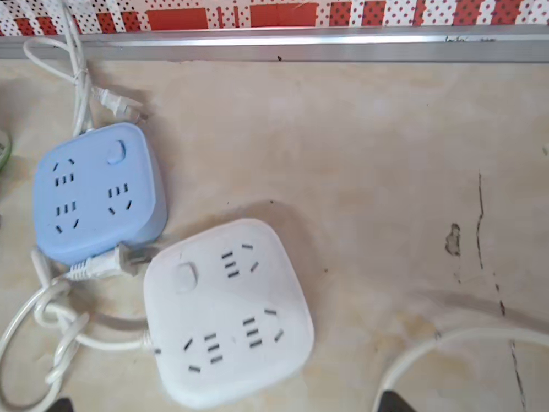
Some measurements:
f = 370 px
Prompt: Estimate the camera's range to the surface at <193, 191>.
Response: Roughly 29.6 cm.

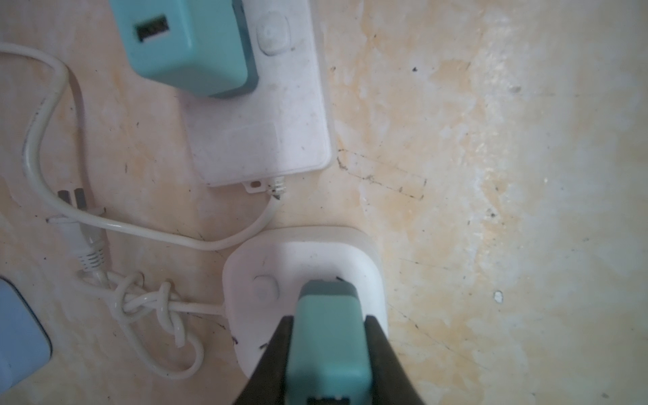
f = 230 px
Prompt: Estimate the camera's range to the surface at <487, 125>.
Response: Roughly 12.4 cm.

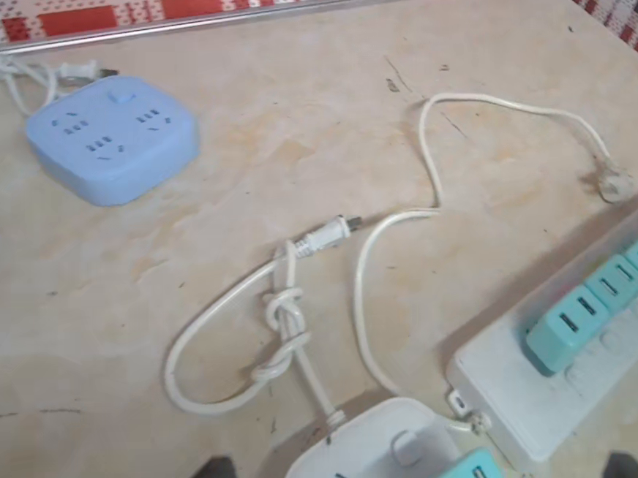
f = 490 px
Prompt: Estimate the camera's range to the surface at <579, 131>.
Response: Roughly 49.1 cm.

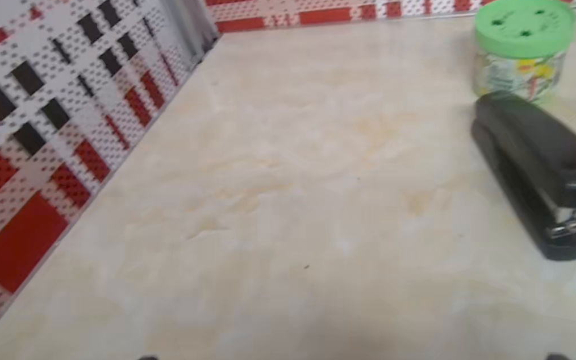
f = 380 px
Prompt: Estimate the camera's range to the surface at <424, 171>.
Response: Roughly 24.7 cm.

